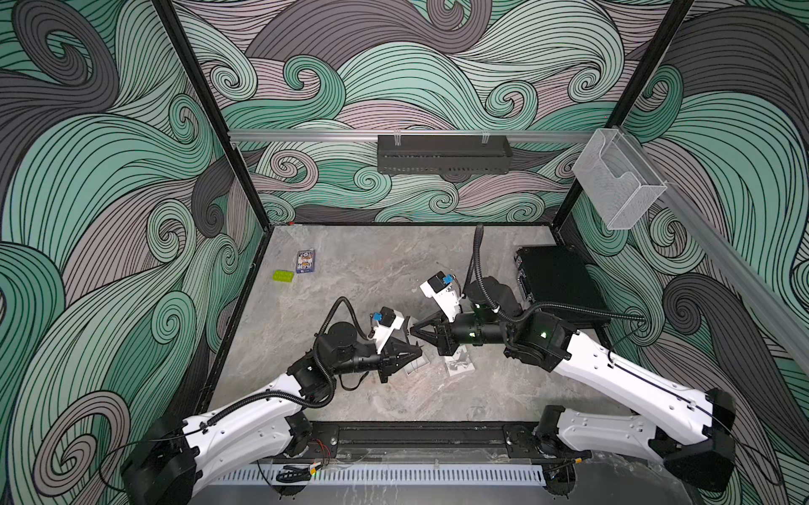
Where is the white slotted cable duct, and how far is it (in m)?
(255, 474), 0.709 m
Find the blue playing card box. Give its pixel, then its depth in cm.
(305, 258), 110.5 cm
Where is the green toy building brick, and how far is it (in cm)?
(278, 276), 105.4 cm
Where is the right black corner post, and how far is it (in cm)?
(565, 206), 118.8 cm
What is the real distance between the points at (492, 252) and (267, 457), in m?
0.908
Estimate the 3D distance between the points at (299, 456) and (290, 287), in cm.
50.1
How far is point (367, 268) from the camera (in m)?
1.100
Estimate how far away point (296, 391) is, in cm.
55.0
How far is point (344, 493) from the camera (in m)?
0.686
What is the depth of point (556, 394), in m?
0.824
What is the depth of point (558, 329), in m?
0.483
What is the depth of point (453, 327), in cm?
57.1
